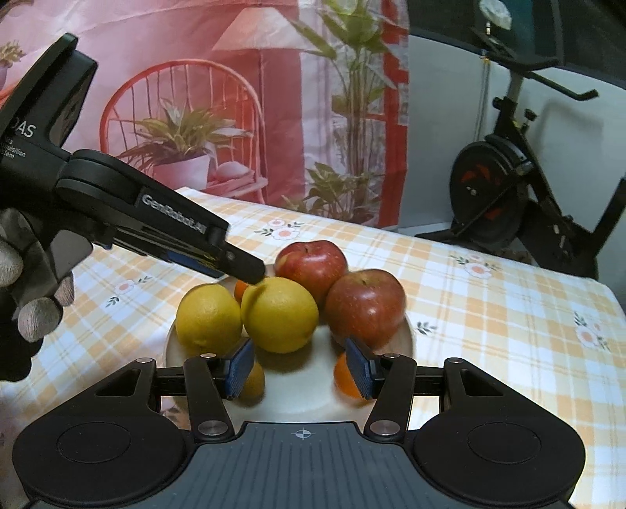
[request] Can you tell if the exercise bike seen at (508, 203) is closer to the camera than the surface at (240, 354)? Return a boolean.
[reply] False
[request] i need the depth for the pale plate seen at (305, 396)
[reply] 200 millimetres.
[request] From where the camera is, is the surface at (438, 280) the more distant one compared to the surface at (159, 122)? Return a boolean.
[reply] False
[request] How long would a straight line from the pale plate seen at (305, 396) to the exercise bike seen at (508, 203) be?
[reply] 1160 millimetres.
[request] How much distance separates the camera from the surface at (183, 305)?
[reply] 216 millimetres.
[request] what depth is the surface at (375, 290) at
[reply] 204 millimetres.
